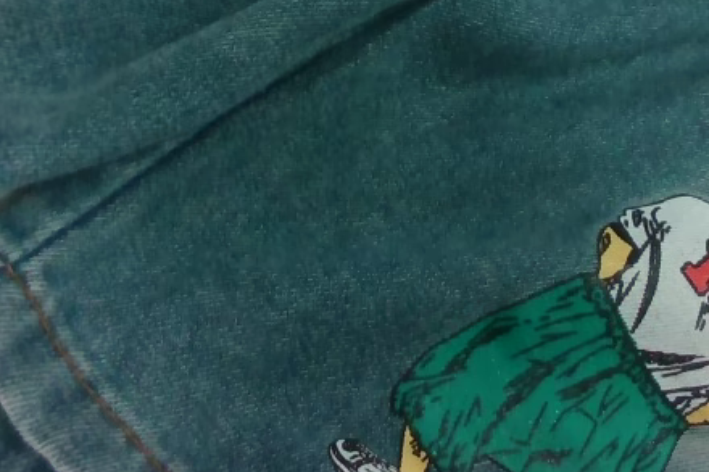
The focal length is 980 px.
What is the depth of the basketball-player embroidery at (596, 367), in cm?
23.0
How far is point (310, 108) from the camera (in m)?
0.237
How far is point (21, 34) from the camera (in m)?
0.223
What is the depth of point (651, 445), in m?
0.240
